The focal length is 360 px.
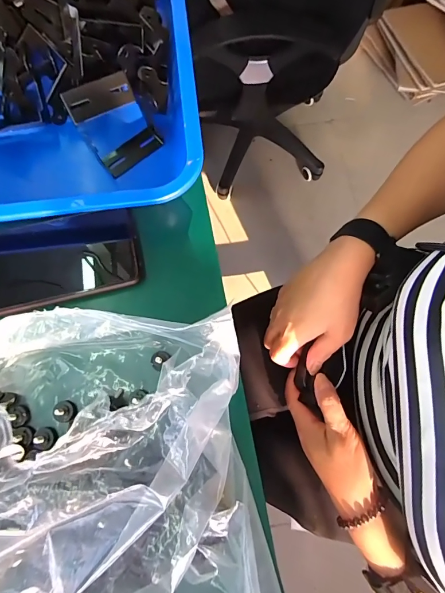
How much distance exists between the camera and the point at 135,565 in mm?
221

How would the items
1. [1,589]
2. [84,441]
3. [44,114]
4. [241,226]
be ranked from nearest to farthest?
[84,441], [1,589], [44,114], [241,226]

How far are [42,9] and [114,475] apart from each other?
407 millimetres

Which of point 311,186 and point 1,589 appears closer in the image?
point 1,589

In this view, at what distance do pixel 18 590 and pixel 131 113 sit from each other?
39.8 centimetres

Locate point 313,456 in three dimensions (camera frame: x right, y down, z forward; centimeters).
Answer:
(8.7, 15.3, 34.3)

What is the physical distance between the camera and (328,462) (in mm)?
329

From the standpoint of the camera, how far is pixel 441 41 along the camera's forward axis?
3.707ft

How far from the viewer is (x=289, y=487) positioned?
1.430 ft

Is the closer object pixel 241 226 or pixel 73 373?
pixel 73 373

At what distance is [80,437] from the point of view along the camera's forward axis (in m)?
0.192

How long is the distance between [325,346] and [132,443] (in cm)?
22.1

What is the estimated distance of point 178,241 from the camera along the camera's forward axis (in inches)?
13.60

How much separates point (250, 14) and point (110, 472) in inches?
29.29

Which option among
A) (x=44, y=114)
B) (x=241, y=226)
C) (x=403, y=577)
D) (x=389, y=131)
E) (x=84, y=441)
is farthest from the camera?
(x=389, y=131)

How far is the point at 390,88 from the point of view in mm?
1284

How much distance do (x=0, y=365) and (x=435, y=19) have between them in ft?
5.103

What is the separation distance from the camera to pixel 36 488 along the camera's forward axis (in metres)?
0.190

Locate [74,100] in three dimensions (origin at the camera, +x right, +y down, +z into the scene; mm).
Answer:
(-128, -170, 319)

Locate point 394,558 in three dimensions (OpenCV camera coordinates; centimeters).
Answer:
(14.7, 22.5, 30.6)

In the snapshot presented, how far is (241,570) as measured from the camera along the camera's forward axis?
24.7 centimetres

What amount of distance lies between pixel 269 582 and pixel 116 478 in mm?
154

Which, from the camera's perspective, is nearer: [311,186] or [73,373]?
[73,373]
